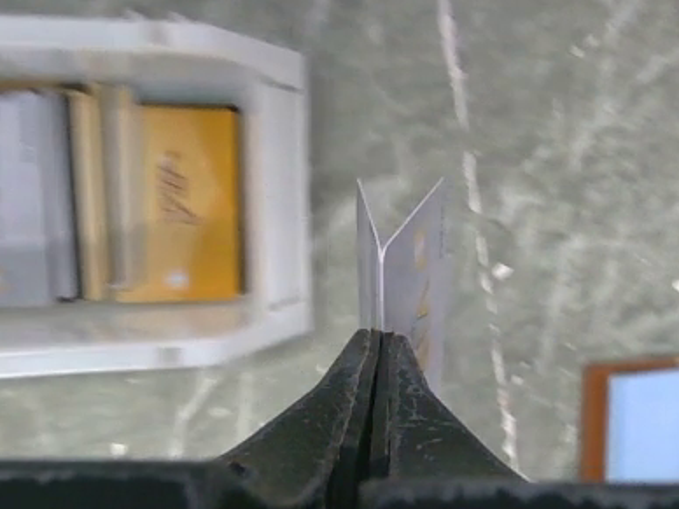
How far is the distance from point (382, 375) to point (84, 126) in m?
0.224

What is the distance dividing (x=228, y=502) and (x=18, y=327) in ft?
0.871

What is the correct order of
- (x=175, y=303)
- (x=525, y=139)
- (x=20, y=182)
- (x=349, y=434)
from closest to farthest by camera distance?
1. (x=349, y=434)
2. (x=20, y=182)
3. (x=175, y=303)
4. (x=525, y=139)

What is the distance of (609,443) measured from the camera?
365 mm

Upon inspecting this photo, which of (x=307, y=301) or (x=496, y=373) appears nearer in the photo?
(x=307, y=301)

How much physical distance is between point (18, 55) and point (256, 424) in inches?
7.48

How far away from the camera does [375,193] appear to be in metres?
0.338

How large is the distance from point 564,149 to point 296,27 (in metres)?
0.150

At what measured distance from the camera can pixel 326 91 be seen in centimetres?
32.9

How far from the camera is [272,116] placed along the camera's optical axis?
28.6 centimetres

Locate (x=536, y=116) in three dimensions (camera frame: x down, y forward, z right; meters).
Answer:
(-0.072, 0.348, 0.102)

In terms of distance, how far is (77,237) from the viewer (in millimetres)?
297

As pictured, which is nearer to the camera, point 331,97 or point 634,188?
point 331,97

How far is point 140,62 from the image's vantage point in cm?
25.6

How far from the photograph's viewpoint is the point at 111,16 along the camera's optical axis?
30.9 cm

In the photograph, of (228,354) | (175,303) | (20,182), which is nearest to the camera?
(228,354)

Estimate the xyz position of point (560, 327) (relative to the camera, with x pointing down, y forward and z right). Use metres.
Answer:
(0.040, 0.363, 0.121)

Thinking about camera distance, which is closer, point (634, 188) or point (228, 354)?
point (228, 354)

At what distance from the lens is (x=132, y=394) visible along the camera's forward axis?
32.7 cm

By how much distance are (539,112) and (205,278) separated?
7.36 inches

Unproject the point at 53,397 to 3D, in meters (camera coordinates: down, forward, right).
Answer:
(0.065, 0.321, -0.128)

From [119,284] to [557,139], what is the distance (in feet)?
0.739

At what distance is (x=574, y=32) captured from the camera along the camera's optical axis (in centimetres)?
34.7
